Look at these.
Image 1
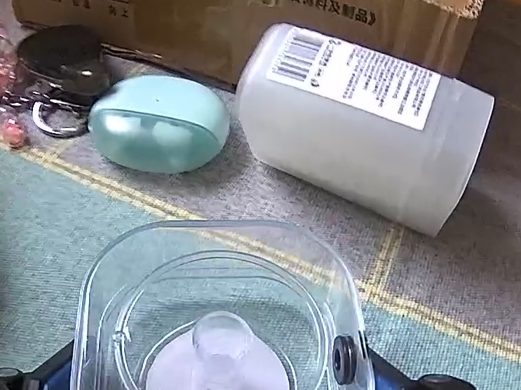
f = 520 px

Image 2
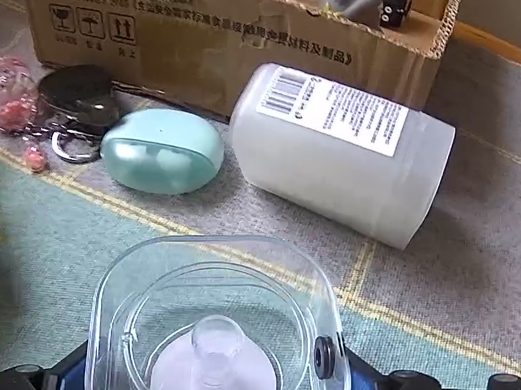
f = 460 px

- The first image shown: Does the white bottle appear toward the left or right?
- Right
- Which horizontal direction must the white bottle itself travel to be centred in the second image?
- Left
